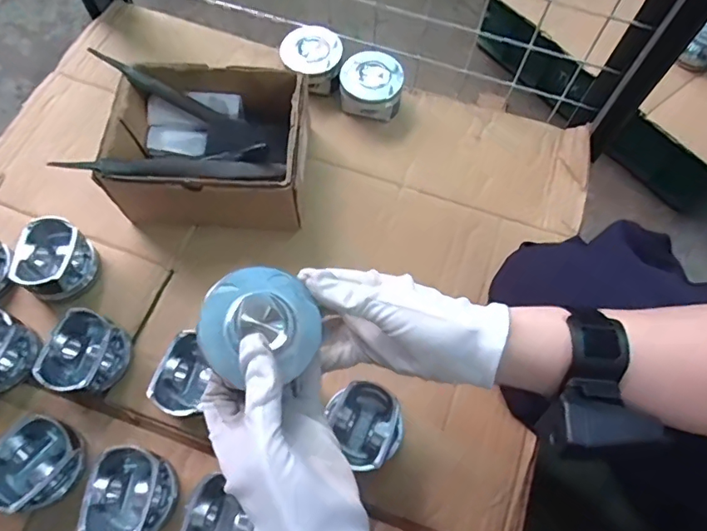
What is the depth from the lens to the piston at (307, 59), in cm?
62.7
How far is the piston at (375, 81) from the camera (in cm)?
62.1
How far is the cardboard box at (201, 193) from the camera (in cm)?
55.4
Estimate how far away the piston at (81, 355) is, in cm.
47.7
